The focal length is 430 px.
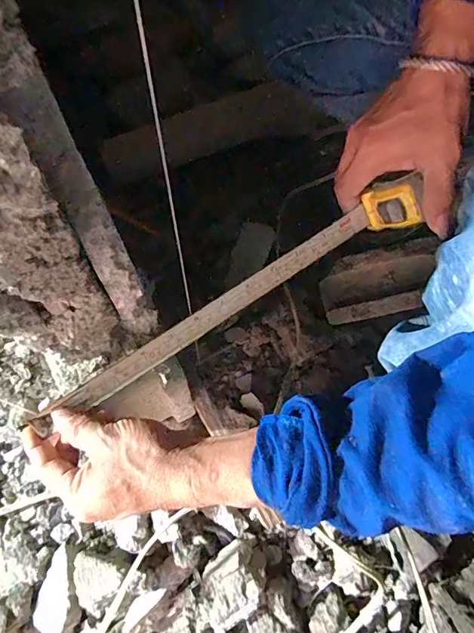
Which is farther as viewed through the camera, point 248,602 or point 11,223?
point 248,602

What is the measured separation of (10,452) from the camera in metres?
0.61

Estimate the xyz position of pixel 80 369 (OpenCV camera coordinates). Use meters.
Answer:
(-0.125, 0.042, 0.346)

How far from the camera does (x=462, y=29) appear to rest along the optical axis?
0.973 ft

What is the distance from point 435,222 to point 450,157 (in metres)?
0.05

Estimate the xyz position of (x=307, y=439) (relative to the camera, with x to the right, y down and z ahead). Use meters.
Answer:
(0.042, 0.073, 0.260)

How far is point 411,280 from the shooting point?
2.020ft

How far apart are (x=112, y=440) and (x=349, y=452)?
15.4 cm

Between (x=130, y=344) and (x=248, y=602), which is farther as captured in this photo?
(x=248, y=602)

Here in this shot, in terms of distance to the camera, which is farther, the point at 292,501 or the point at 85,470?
the point at 85,470

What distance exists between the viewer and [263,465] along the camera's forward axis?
10.44 inches

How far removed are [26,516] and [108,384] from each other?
0.37 m

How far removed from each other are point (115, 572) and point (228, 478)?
33.0 centimetres

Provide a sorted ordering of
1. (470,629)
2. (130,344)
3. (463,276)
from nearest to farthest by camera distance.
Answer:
(463,276)
(130,344)
(470,629)

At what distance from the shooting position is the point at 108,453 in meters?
0.29

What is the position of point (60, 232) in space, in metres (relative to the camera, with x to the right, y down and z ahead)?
(-0.084, -0.040, 0.205)

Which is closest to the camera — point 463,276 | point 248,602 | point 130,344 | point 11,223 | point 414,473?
point 11,223

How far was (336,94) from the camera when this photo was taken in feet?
1.55

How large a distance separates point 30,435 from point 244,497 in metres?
0.17

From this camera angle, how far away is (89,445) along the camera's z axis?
304 mm

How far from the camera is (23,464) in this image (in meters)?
0.61

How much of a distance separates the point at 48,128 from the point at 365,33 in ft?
1.12

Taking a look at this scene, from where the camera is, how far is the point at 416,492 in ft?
0.77
